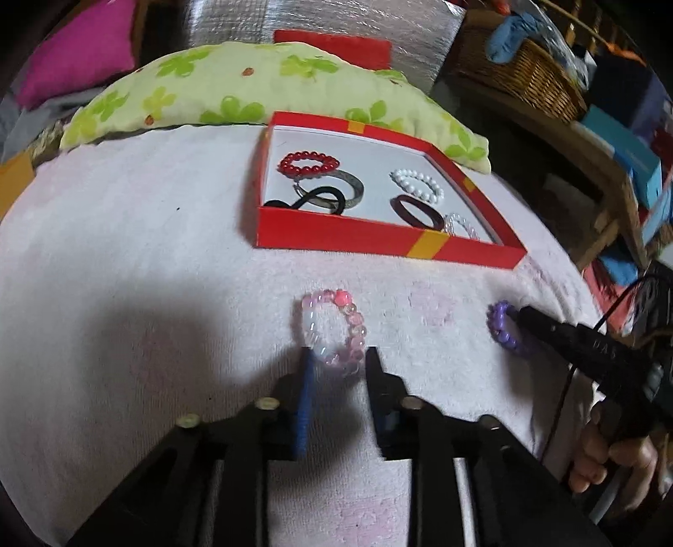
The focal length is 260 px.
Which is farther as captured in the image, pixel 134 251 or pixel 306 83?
pixel 306 83

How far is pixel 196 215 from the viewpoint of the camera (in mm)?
174

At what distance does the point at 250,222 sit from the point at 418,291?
0.134m

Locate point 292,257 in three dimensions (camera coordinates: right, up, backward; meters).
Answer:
(-0.029, 0.020, -0.169)

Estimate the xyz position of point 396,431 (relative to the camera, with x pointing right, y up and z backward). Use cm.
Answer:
(1.9, -4.6, -7.3)

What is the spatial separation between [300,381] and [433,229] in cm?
18.7

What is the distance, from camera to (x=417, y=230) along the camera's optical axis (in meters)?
0.173

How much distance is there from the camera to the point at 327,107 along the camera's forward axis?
33.5cm

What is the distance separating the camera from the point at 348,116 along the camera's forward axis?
35.1 centimetres

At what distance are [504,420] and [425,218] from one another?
192 millimetres

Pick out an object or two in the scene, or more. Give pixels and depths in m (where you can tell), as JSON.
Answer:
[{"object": "black hair tie", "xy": [299, 203]}, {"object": "green floral pillow", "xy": [210, 97], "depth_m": 0.273}, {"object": "open red box", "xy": [337, 238], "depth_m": 0.171}, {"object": "pale pink towel", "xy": [126, 253], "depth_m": 0.135}, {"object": "magenta cushion", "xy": [80, 51]}, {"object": "wicker basket", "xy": [526, 76]}]

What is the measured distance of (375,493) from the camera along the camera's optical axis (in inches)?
3.70

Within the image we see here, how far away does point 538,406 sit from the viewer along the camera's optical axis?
0.138 m

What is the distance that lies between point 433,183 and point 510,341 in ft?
0.706

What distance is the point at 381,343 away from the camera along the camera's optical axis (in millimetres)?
145

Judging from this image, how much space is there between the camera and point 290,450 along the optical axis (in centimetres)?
6.4

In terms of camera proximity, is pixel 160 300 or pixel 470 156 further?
pixel 470 156

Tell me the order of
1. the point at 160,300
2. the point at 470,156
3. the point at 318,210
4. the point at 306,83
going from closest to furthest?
the point at 160,300 < the point at 318,210 < the point at 306,83 < the point at 470,156
